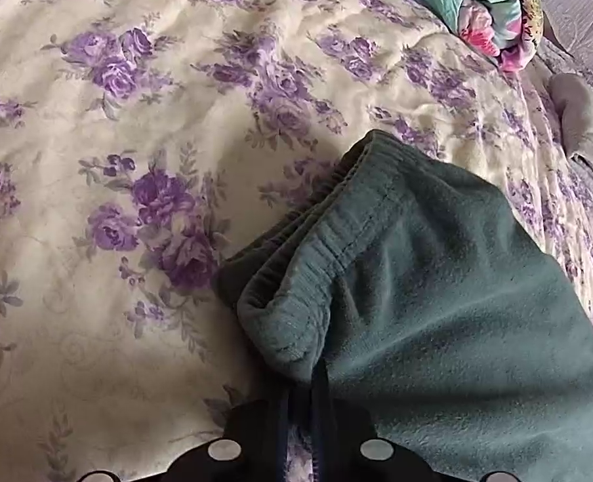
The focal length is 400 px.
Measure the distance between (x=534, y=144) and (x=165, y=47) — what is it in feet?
1.108

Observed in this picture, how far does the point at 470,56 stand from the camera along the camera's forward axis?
13.78 inches

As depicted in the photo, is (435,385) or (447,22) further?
(447,22)

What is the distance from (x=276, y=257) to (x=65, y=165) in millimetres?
73

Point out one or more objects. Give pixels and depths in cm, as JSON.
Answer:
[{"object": "bed", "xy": [35, 105], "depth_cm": 11.3}, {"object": "pants", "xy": [442, 315], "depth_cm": 12.4}]

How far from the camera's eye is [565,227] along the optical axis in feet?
1.060

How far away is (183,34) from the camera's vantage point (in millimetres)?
170

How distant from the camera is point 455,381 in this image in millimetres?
120

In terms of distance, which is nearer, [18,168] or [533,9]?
[18,168]

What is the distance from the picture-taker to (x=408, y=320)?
0.118m

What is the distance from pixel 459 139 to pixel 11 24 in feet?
0.867

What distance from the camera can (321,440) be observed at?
0.249ft

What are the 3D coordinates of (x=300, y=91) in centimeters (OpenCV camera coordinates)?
(0.2, -7.5, 19.4)

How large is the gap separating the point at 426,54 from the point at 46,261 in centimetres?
30.8

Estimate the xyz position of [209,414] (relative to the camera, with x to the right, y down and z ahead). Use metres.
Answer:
(-0.024, 0.046, 0.100)

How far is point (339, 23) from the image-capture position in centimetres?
25.3

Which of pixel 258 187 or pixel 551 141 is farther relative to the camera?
pixel 551 141

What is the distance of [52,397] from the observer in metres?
0.080
